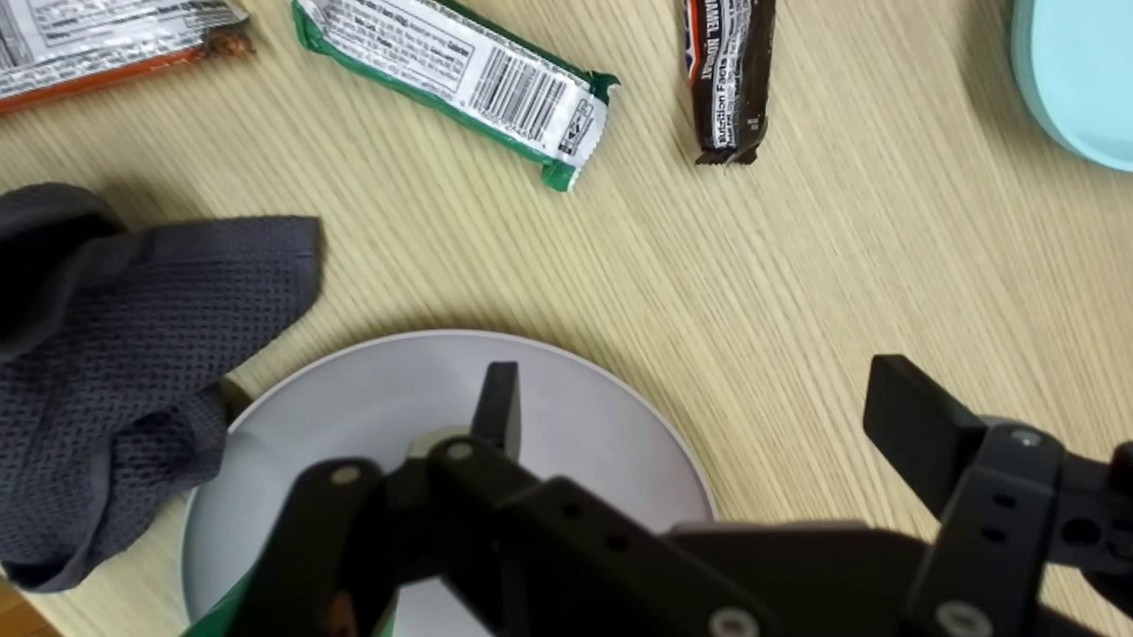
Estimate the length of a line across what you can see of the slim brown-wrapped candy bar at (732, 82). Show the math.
Physical size ≈ 3.2 cm
Edges: (689, 82), (768, 82)
Apparent size = 768 - 689 = 79 px
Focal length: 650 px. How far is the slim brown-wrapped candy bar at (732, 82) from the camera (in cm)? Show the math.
Depth = focal length * physical size / apparent size = 650 * 3.2 / 79 = 26.3 cm
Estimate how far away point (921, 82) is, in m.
0.284
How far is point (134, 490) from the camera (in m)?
0.282
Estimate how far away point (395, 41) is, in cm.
24.5
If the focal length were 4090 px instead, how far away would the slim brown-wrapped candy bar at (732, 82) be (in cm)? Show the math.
Depth = focal length * physical size / apparent size = 4090 * 3.2 / 79 = 165.7 cm
